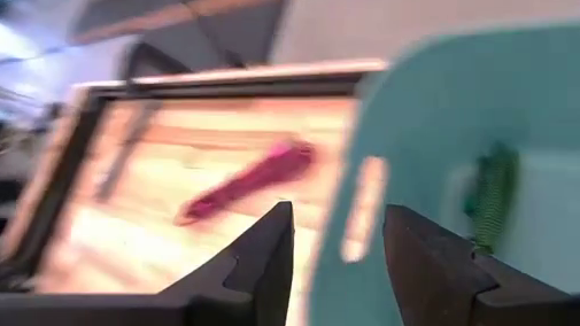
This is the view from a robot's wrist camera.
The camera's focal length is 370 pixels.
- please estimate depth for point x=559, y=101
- The depth is 20.3 centimeters.
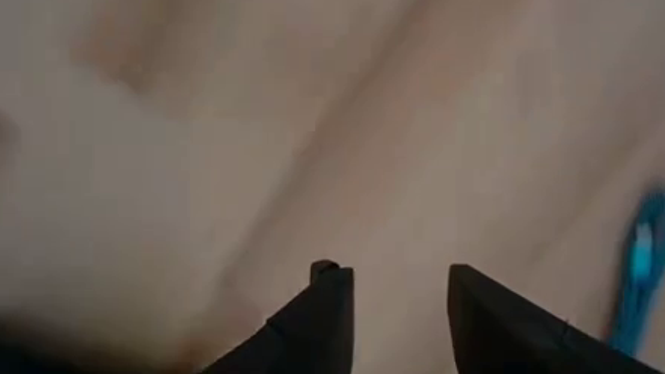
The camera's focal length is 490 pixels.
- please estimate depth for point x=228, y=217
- The depth is 21.6 centimeters.
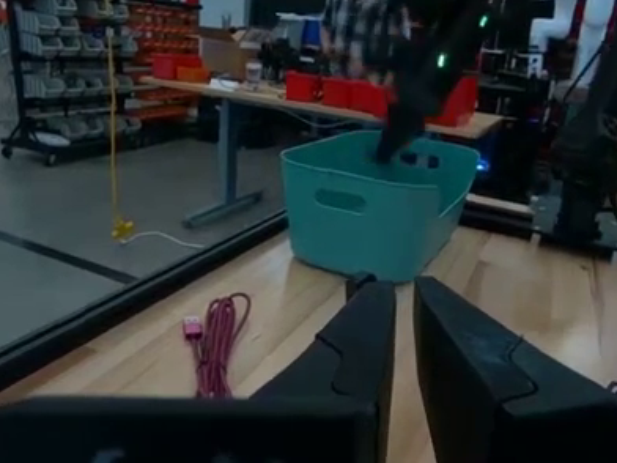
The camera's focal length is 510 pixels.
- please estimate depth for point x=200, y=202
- The depth is 336.4 centimeters.
